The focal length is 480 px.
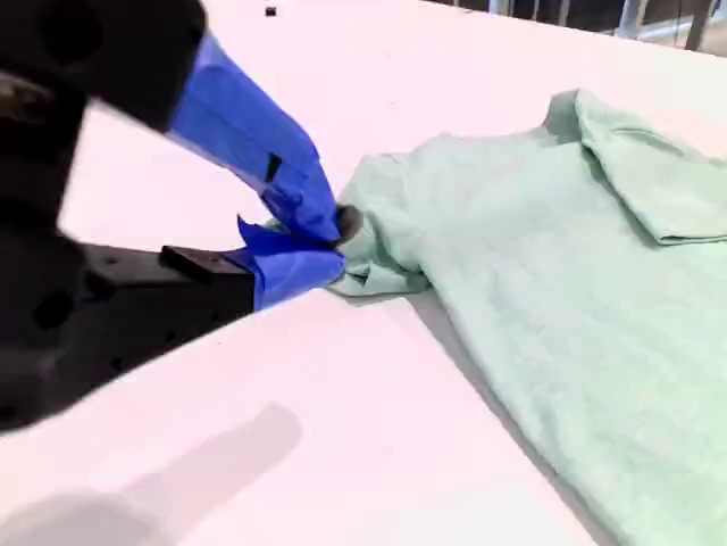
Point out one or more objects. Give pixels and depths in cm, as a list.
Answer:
- sleeve (381, 256): 20.4 cm

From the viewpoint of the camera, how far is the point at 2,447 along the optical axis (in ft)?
0.452
